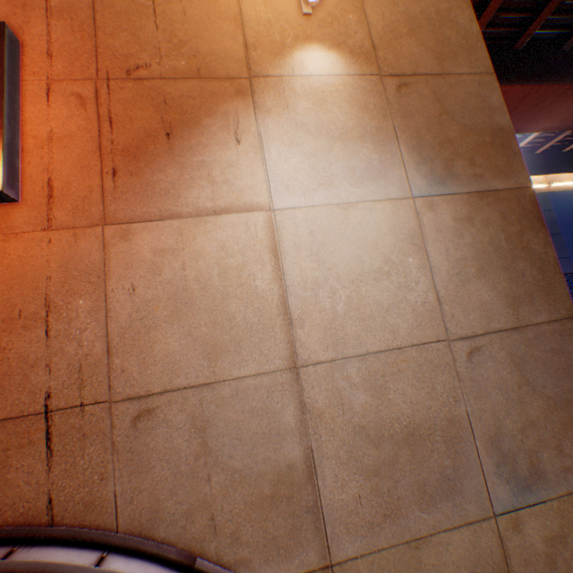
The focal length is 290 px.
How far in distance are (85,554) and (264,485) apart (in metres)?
1.22

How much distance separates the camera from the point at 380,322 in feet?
8.84

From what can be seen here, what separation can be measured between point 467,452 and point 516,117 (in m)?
12.0

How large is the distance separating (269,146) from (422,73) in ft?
6.94

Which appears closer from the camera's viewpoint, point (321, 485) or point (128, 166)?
point (321, 485)

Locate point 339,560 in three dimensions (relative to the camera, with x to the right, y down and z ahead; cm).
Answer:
(42, 216, 226)

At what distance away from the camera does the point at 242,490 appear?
2268 mm

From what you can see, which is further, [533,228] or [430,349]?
[533,228]

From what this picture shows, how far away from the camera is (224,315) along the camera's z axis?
2516mm

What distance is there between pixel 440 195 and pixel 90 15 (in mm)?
4062

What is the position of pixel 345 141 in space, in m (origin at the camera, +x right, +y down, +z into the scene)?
(0.62, -1.53, 3.04)

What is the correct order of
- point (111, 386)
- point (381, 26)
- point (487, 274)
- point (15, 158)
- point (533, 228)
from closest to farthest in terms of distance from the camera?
1. point (111, 386)
2. point (15, 158)
3. point (487, 274)
4. point (533, 228)
5. point (381, 26)

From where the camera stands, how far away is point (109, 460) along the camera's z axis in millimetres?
2188

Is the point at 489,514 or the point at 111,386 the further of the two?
the point at 489,514

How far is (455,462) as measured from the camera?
2531 millimetres

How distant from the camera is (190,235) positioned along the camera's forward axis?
2615mm

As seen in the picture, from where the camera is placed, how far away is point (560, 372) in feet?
9.33

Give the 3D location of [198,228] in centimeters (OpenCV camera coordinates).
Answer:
(-81, -53, 264)

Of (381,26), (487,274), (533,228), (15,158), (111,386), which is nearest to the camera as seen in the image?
(111,386)

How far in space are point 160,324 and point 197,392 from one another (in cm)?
65

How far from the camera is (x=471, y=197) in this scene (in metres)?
3.11

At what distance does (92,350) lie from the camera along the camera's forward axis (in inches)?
91.4

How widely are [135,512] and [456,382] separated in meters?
2.88
